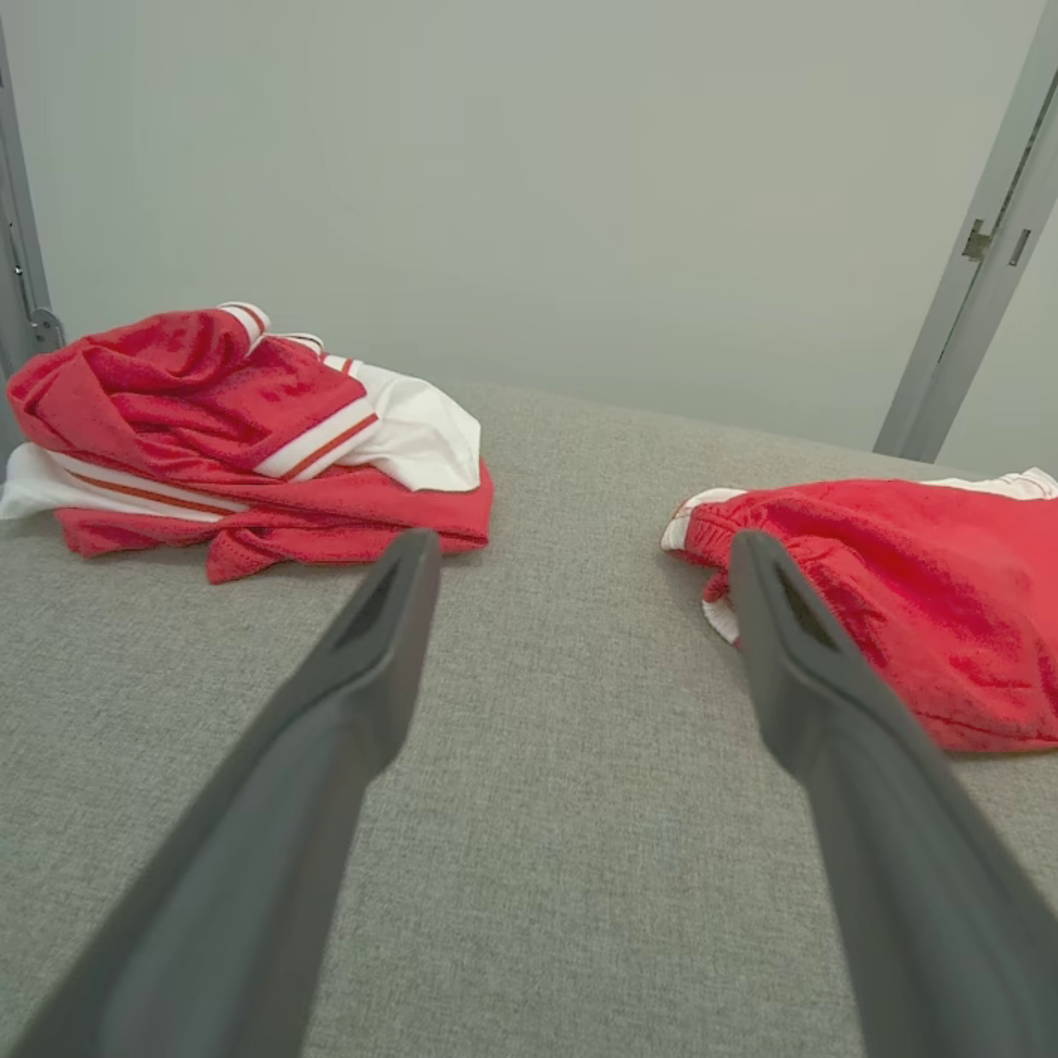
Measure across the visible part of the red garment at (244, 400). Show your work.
Physical size ≈ 11.3 cm
Endpoints: (233, 308), (265, 566)
Size in pixels = √((265 - 233)² + (566 - 308)²) = 260 px
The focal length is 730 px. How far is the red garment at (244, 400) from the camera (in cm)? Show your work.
Distance from the camera = focal length · physical size / size in pixels = 730 · 11.3 / 260 = 31.7 cm
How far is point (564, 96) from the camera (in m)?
0.682
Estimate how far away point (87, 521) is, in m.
0.293
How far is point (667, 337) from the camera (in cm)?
78.6
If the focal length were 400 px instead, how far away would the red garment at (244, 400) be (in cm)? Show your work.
Distance from the camera = focal length · physical size / size in pixels = 400 · 11.3 / 260 = 17.4 cm
